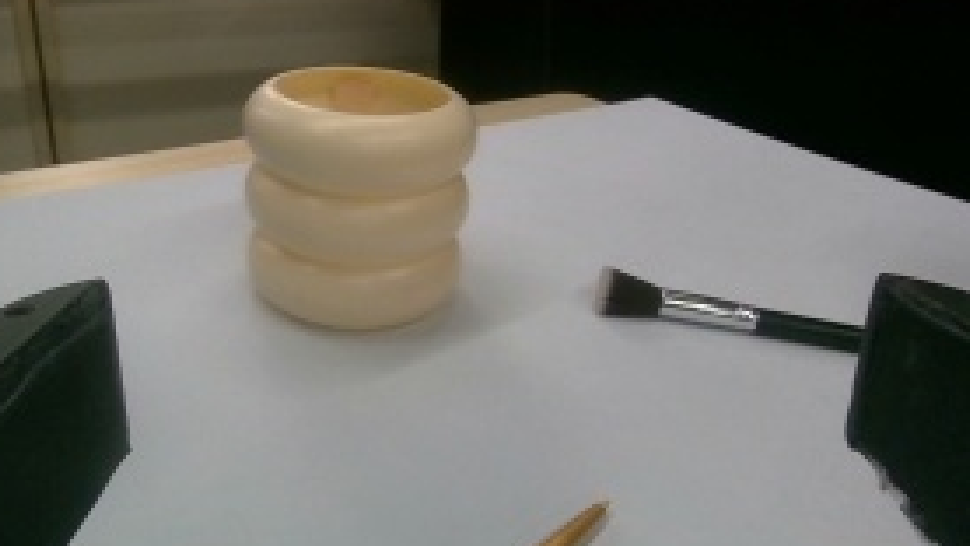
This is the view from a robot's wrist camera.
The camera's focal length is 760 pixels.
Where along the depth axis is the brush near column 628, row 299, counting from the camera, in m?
That's 0.366 meters.
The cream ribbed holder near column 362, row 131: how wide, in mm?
About 96 millimeters across.
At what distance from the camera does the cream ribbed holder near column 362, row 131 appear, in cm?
Its depth is about 29.6 centimeters.
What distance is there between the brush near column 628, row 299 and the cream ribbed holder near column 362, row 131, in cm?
Around 15.8 centimeters.
